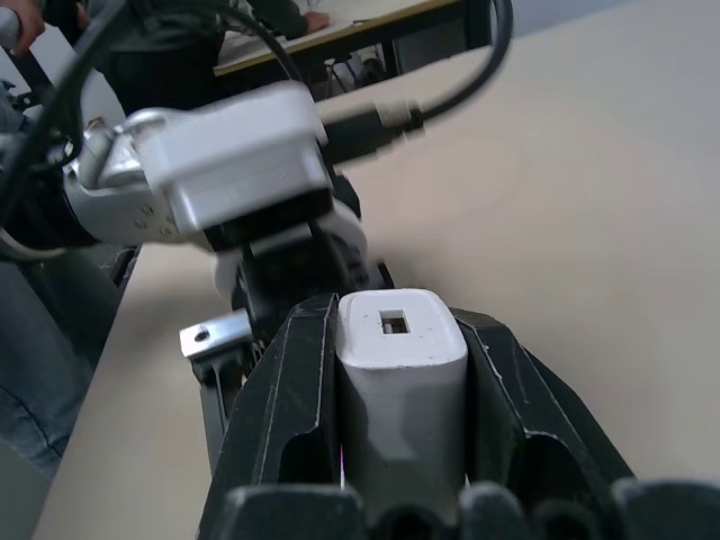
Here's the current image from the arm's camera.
> Is the spot at pixel (497, 191) at a shallower depth than the white charger at (398, 370)? Format: JSON
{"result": false}
> Is the spot at pixel (254, 394) at a shallower depth than the spot at pixel (120, 174)? Format: JSON
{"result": true}
> distance camera the spot at pixel (311, 365)
Give it in centimeters. No need to be exact. Format: JSON
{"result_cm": 7}
